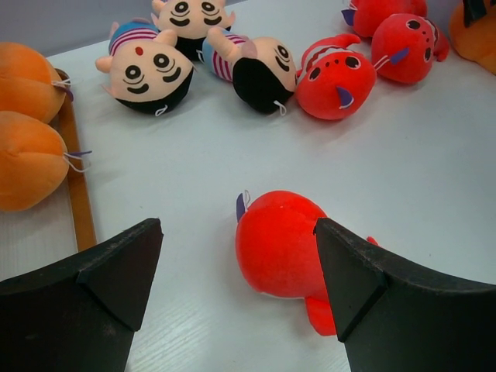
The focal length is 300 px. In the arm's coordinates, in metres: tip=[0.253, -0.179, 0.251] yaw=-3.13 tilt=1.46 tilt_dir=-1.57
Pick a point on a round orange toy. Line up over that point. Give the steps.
Round orange toy: pixel (33, 150)
Where the gripper would land: (232, 315)
Gap right in the picture ≈ -0.217 m
Gap up in the picture ≈ 0.143 m
Picture right, in the arm's axes = (cos(yaw), sin(yaw)) = (cos(-3.13), sin(-3.13)) = (-1.000, -0.012)
Picture up, in the arm's axes = (-sin(yaw), cos(yaw)) = (0.012, -1.000)
Move = gap right × picture right + gap up × picture up = -0.217 × (-1.000, -0.012) + 0.143 × (0.012, -1.000) = (0.219, -0.140) m
Goal = tip + move = (0.253, -0.179) + (0.219, -0.140) = (0.472, -0.319) m
Distance to move = √(0.219² + (-0.140)²) = 0.260 m
Already lined up (within 0.02 m)? 0.260 ≥ 0.02, so no
